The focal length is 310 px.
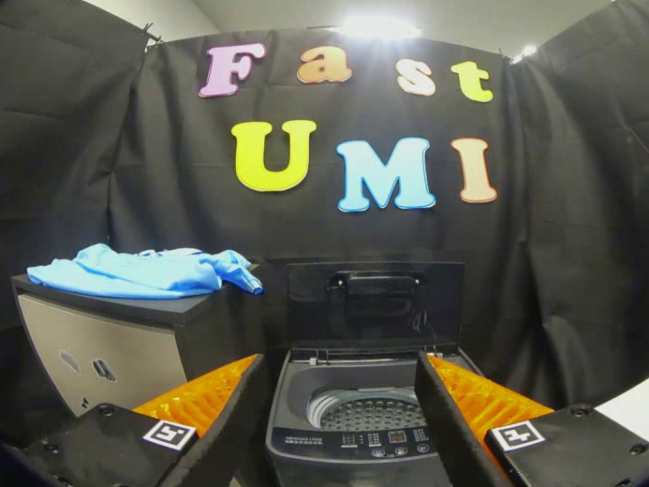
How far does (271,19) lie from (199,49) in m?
1.263

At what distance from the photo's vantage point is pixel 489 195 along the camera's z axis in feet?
3.524

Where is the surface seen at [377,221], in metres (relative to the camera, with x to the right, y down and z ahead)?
(0.192, -0.091, 1.093)

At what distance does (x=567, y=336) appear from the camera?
810 millimetres

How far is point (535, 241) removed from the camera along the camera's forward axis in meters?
0.990

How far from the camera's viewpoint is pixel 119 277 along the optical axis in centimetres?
37.3

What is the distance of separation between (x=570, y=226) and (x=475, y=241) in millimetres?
388

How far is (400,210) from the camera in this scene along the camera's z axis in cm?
108.7

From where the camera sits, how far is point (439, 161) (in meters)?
1.079

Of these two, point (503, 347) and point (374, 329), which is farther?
point (503, 347)

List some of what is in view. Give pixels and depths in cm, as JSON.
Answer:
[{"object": "washing machine", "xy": [357, 450], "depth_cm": 38.0}, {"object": "dark cabinet", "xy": [117, 339], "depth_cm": 31.9}, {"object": "drum", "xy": [368, 411], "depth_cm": 54.2}]

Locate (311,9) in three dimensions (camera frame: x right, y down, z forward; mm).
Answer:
(-156, -2041, 1679)

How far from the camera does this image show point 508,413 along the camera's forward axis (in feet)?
0.256

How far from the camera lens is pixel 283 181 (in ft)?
3.630

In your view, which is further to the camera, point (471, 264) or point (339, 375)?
point (471, 264)

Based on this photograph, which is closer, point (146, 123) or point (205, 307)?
point (205, 307)

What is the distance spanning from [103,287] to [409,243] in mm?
973

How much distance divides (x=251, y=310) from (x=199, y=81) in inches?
44.58
